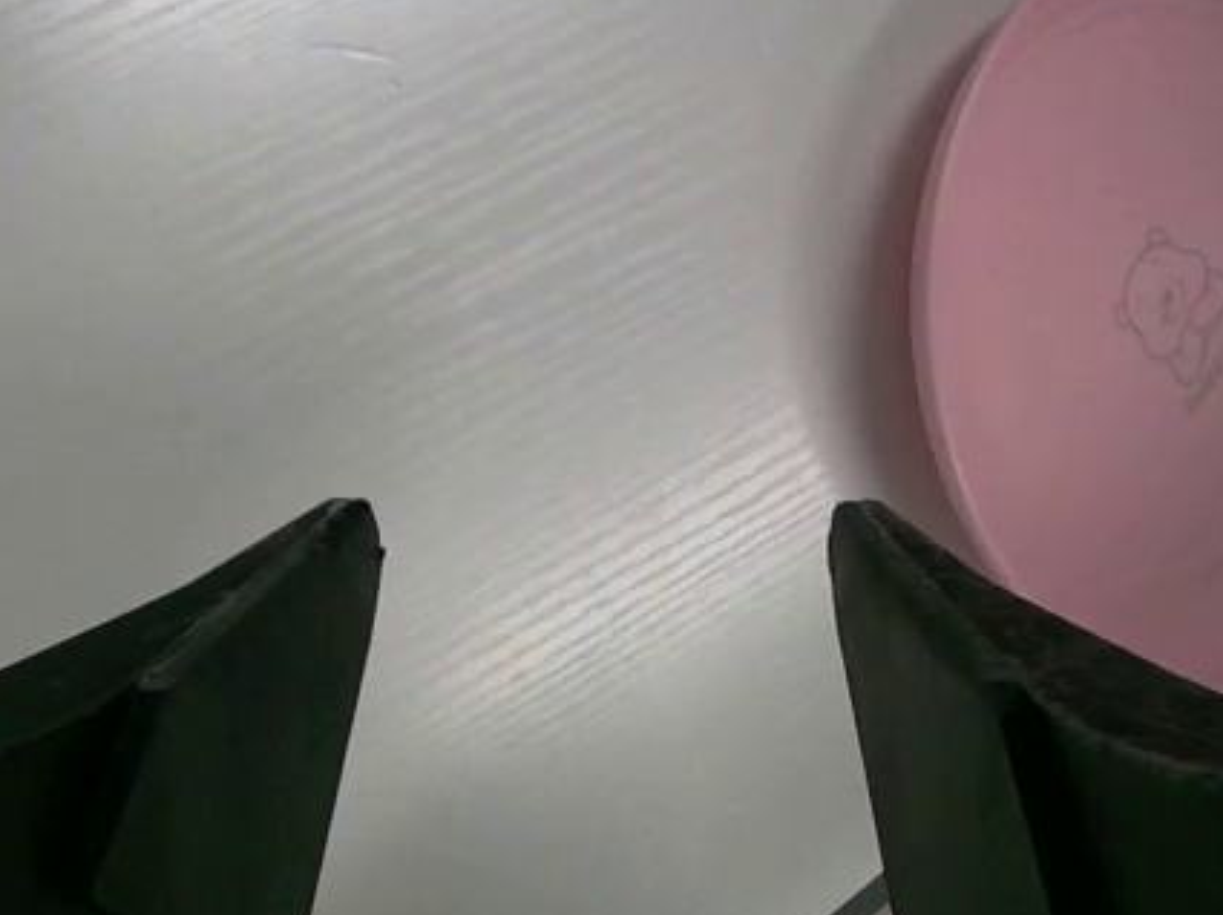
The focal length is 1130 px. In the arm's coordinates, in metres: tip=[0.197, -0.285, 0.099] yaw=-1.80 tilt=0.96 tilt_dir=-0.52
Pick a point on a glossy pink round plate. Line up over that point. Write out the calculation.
Glossy pink round plate: at (1201, 297)
Where the gripper would land: (452, 483)
Gap right in the image ~ 0.209 m
Gap up in the image ~ 0.045 m
Image right, in the arm's axes = (cos(yaw), sin(yaw)) = (cos(-1.80), sin(-1.80)) = (-0.227, -0.974)
Image up, in the arm's axes = (-sin(yaw), cos(yaw)) = (0.974, -0.227)
Move = gap right * image right + gap up * image up = 0.209 * (-0.227, -0.974) + 0.045 * (0.974, -0.227) = (-0.004, -0.214) m
New position = tip + move = (0.197, -0.285) + (-0.004, -0.214) = (0.193, -0.499) m
Distance to move = sqrt((-0.004)**2 + (-0.214)**2) = 0.214 m
Lined up already (within 0.02 m)? 0.214 >= 0.02, so no
